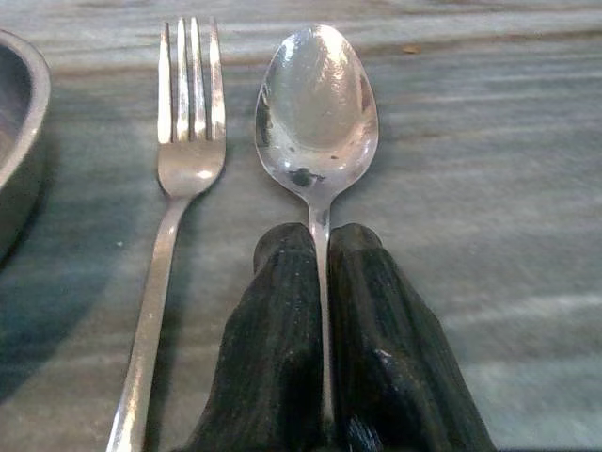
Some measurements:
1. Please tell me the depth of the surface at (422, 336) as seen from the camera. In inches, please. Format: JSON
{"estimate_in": 2.6}
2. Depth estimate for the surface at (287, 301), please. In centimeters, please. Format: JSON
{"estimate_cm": 6.9}
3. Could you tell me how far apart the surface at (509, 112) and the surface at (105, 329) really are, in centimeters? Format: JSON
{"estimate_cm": 14.3}
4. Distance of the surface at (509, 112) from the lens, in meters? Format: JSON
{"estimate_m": 0.135}
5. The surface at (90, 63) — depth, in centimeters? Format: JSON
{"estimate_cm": 16.2}
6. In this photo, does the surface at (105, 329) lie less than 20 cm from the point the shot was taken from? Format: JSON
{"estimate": true}
